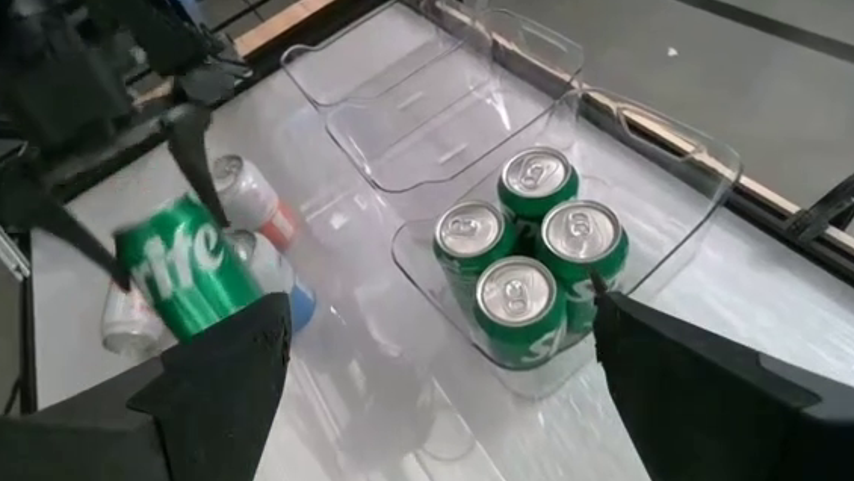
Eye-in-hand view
Q1. From the green can at x=195, y=280, is the gripper toward the right or left edge of the image?
A1. right

Q2. The silver-topped can at x=584, y=242 is where the green can at x=195, y=280 has to end up. Which way does it move, left or right?
A2. right

